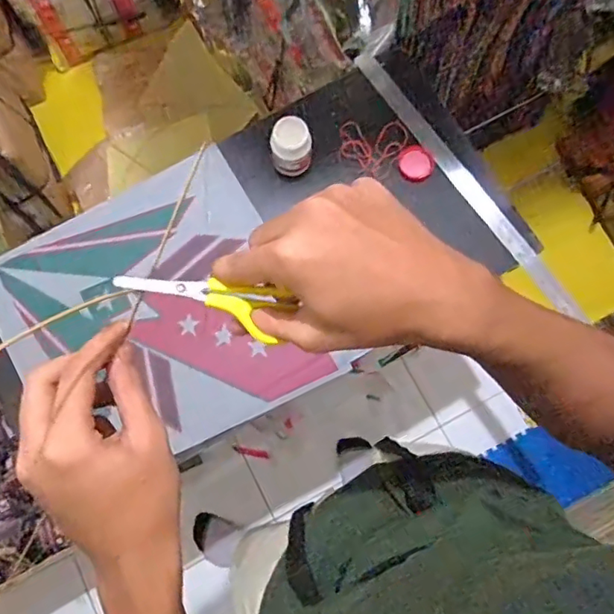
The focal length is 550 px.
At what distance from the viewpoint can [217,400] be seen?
31.47 inches

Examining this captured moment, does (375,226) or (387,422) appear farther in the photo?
(387,422)

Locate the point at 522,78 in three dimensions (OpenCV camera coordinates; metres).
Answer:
(0.500, -0.529, 1.281)

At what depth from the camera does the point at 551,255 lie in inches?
72.62

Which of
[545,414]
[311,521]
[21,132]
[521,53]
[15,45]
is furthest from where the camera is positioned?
[15,45]

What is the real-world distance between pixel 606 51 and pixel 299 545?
4.495ft

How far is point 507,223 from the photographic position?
0.823 meters

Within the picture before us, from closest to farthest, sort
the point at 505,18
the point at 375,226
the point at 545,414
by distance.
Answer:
1. the point at 375,226
2. the point at 545,414
3. the point at 505,18

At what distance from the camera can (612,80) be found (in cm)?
137.4

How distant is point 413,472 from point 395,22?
2.331 ft

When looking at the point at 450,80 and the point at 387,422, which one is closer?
the point at 450,80

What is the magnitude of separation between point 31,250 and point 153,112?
0.926m

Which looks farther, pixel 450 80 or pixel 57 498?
pixel 450 80

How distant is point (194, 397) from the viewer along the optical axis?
79.4 centimetres

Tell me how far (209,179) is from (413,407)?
0.909 metres

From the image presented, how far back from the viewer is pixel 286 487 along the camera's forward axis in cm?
148.1

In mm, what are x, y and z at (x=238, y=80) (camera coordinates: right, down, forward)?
(-186, -609, 1489)

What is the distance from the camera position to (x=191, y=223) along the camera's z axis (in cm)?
84.2

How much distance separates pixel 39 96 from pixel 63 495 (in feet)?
5.723

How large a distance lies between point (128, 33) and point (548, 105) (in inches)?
48.95

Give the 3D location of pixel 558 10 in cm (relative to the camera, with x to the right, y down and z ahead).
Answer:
(51.0, -60.1, 112.1)

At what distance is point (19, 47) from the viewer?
5.287 ft

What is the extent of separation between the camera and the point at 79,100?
5.848 feet
